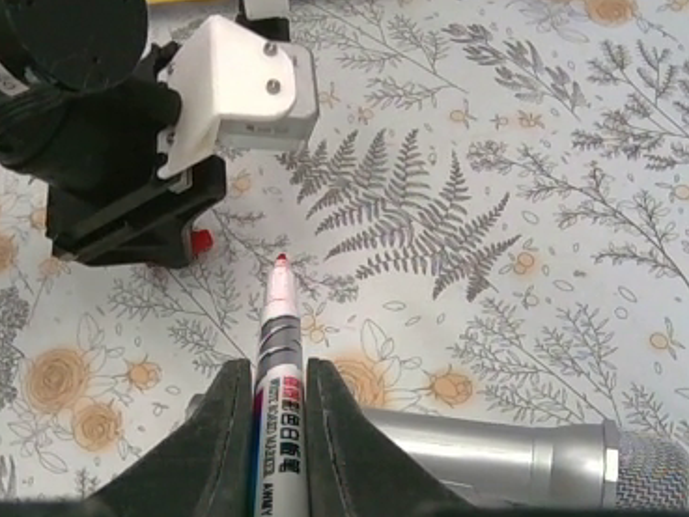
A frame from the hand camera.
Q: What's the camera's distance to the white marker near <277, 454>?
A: 4.6 inches.
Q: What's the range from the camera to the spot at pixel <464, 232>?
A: 16.7 inches.
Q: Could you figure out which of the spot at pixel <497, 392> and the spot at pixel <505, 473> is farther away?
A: The spot at pixel <497, 392>.
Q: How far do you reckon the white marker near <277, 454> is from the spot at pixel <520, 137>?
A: 14.4 inches.
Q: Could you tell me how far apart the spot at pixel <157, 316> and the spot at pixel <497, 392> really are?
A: 7.8 inches.
